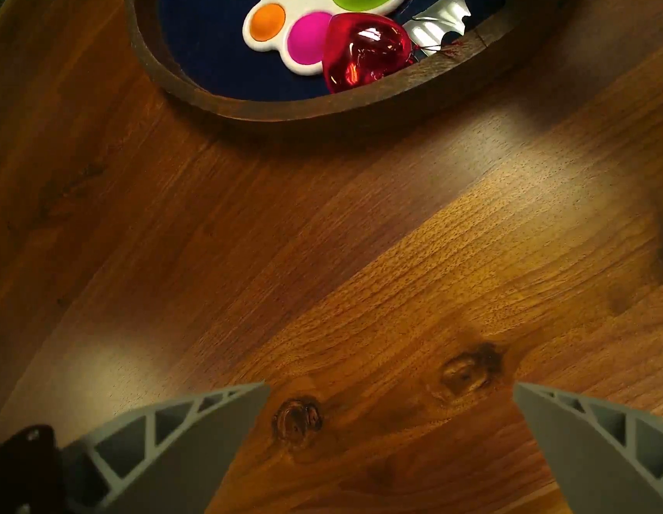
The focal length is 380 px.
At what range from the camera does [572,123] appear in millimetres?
224

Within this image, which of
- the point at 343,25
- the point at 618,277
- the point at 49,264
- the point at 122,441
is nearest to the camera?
the point at 122,441

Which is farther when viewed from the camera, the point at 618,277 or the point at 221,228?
the point at 221,228

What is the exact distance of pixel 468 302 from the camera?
24.5cm

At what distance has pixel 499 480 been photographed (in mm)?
229

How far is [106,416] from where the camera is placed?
386 mm

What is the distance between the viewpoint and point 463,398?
0.243m

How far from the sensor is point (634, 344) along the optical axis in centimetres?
20.1

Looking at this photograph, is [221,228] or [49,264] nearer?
[221,228]

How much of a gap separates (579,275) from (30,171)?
2.010 ft

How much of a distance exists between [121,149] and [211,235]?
152 millimetres

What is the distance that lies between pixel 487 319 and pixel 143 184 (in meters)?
0.334

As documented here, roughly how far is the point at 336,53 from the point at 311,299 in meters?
0.175

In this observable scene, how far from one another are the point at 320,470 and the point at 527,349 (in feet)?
0.611

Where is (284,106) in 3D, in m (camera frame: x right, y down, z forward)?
(-0.032, -0.100, 0.255)

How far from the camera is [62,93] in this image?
0.443m

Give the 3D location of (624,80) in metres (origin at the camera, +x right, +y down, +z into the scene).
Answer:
(0.190, -0.122, 0.210)

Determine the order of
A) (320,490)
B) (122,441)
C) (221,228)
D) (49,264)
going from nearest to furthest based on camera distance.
(122,441), (320,490), (221,228), (49,264)

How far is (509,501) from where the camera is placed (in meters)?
0.225

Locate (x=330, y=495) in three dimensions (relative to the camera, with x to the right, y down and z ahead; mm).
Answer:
(-4, 189, 280)

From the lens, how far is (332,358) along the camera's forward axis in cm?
28.3

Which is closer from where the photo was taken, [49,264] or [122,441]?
[122,441]

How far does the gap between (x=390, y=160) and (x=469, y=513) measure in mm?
264
